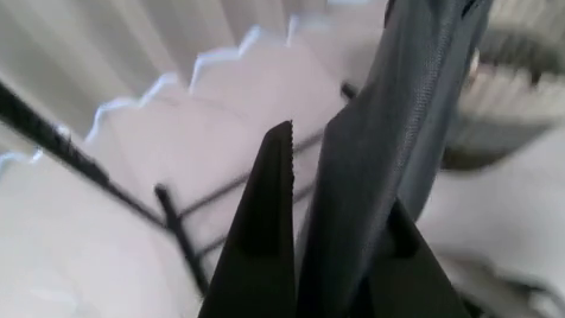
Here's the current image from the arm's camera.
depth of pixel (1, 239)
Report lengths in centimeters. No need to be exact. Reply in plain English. Pixel (1, 239) lies at roughly 122 cm from the camera.
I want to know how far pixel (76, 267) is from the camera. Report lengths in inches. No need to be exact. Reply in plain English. The camera is separated from pixel (76, 267) by 45 in.
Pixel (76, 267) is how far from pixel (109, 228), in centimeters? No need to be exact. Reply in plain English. The distance separating pixel (109, 228) and pixel (76, 267) is roughly 14 cm.
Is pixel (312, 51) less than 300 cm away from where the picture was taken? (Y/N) Y
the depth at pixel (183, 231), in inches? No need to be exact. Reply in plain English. From the viewpoint of this photo, pixel (183, 231) is 45 in away.
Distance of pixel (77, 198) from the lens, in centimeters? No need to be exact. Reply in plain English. Pixel (77, 198) sits 126 cm from the camera.
